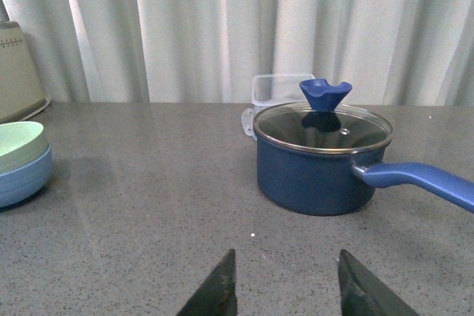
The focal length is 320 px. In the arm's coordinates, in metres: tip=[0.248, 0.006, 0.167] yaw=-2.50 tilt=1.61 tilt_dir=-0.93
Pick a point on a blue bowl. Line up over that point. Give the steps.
Blue bowl: pixel (24, 181)
Where the gripper would land: below the picture
Error right in the picture ≈ -0.292 m
Error up in the picture ≈ 0.258 m
Picture right, in the arm's axes = (cos(yaw), sin(yaw)) = (cos(-2.50), sin(-2.50)) = (-0.801, -0.598)
Picture up, in the arm's axes = (-sin(yaw), cos(yaw)) = (0.598, -0.801)
Move = error right × picture right + error up × picture up = -0.292 × (-0.801, -0.598) + 0.258 × (0.598, -0.801) = (0.388, -0.032) m
Goal = tip + move = (0.248, 0.006) + (0.388, -0.032) = (0.636, -0.026) m
Length of the move = √(0.388² + (-0.032)²) = 0.389 m
Already lined up (within 0.02 m)? 0.389 ≥ 0.02, so no
